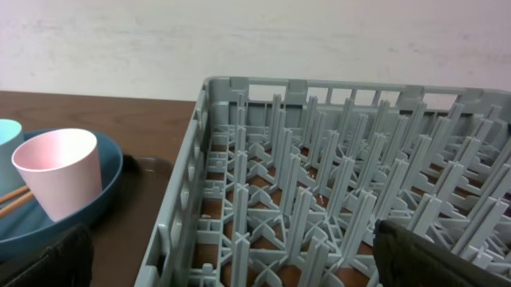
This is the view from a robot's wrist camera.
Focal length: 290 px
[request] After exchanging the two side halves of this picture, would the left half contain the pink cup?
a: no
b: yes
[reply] a
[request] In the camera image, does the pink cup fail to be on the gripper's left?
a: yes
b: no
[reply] b
